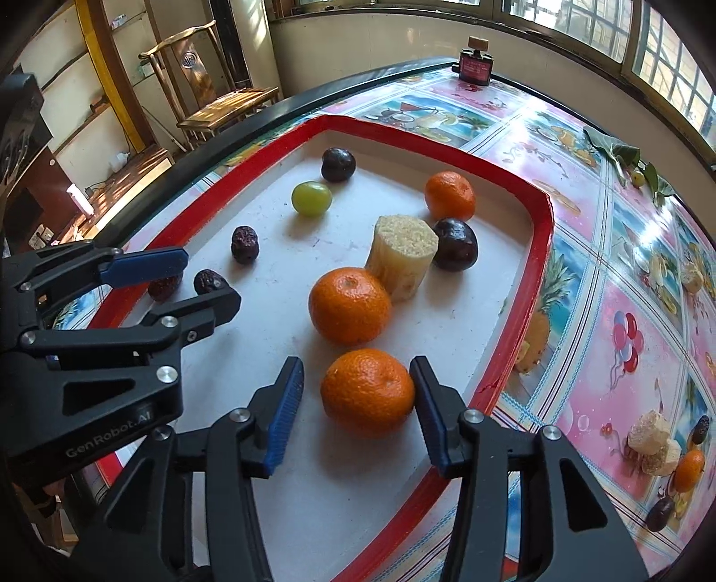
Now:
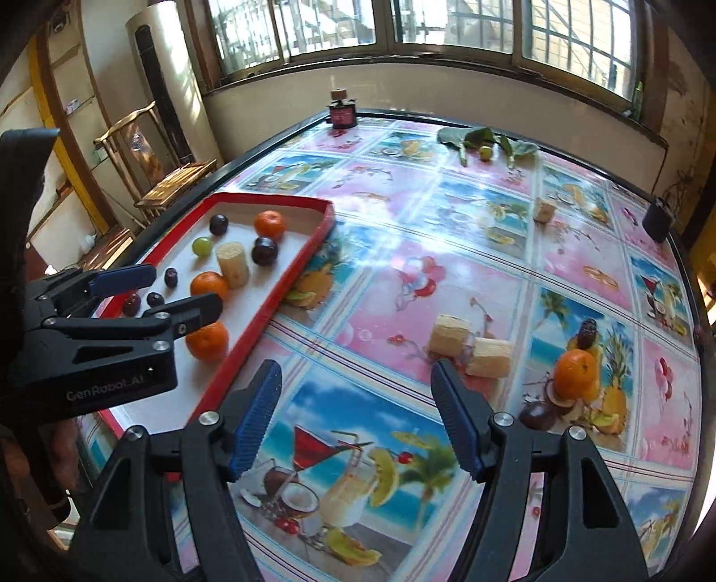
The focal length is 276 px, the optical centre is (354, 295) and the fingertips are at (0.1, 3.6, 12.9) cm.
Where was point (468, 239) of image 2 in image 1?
[652, 297]
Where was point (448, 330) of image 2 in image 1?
[660, 435]
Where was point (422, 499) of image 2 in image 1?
out of view
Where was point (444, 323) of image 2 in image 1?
[659, 426]
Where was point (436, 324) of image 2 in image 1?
[653, 426]
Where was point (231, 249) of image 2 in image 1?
[414, 235]
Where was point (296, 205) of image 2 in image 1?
[479, 174]
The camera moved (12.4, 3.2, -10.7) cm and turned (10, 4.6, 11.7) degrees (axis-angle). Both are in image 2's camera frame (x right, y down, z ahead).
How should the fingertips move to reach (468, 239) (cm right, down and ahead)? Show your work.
In image 1: (652, 297)
Lens distortion: too large to triangulate
Depth by eye ≈ 25.5 cm
Right of the camera ≈ 11.4 cm
Down from the camera ≈ -5.5 cm
From the fingertips = (right, down, depth) - fingertips = (11.4, -5.5, 25.5) - (0.1, 3.6, 12.9) = (11.3, -9.1, 12.6) cm
Would closing now pinch that exact spot? no
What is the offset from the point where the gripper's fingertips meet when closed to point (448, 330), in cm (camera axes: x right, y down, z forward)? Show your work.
In image 1: (660, 435)
Lens distortion: too large to triangulate
Depth by eye ≈ 17.2 cm
Right of the camera ≈ 6.1 cm
Down from the camera ≈ 2.3 cm
From the fingertips = (right, down, depth) - fingertips = (6.1, 2.3, 17.2) - (0.1, 3.6, 12.9) = (6.0, -1.3, 4.3) cm
Would closing now pinch that exact spot? no
